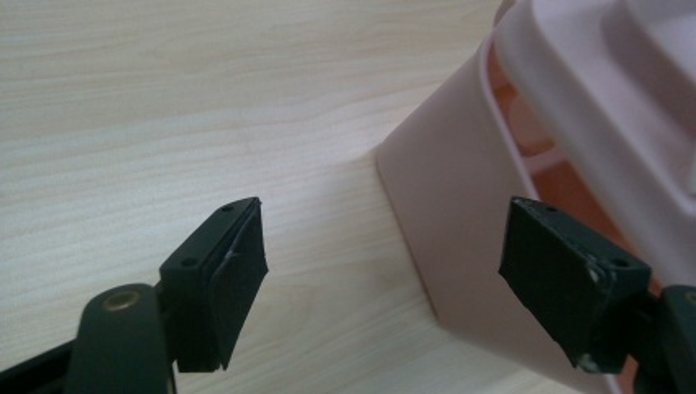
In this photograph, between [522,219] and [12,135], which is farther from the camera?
[12,135]

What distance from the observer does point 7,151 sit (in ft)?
0.615

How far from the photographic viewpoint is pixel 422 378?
23.4 cm

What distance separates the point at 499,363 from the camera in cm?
25.0

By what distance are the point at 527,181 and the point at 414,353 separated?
152mm

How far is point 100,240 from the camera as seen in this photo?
0.636 ft

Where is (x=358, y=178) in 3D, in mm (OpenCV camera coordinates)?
(7, -13, 243)

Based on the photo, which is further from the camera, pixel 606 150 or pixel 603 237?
pixel 606 150

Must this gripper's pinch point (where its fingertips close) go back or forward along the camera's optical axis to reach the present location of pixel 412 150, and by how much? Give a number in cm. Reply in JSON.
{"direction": "forward", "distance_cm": 8.7}

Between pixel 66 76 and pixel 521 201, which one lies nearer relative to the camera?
pixel 521 201

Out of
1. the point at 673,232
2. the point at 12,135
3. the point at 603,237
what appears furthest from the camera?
the point at 12,135

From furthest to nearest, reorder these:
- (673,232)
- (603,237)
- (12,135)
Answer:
(12,135), (673,232), (603,237)

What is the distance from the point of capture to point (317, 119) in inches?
9.50

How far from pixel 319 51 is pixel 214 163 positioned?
10.7 centimetres

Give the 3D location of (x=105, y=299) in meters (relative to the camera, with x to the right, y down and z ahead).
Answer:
(-0.044, 0.018, 0.064)

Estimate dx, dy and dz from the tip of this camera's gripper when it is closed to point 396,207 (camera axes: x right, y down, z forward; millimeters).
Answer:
(23, 0, 128)

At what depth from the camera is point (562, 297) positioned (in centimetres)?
7.7

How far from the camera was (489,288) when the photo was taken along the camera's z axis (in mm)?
175

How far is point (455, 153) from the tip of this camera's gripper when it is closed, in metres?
0.072

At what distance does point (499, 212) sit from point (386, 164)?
0.323 ft

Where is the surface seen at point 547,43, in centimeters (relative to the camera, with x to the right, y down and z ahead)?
(6.6, -5.1, 11.7)

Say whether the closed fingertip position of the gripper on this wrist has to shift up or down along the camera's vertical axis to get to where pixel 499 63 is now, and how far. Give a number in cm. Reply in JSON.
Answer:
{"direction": "up", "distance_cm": 5.7}

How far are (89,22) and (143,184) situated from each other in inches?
4.03

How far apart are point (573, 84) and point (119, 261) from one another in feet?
0.743

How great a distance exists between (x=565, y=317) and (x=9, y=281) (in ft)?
0.795

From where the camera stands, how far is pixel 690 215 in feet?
0.336

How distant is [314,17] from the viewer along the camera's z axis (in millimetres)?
252
